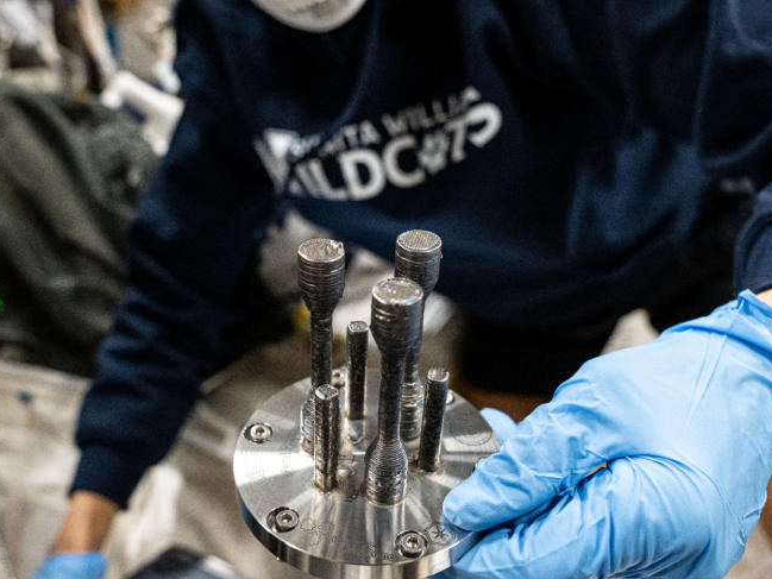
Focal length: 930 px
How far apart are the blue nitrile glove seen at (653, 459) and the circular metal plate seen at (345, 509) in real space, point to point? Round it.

Around 12 cm

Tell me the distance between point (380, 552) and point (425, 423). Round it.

Around 5 cm

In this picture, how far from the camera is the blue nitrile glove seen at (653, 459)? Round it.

Around 35 cm

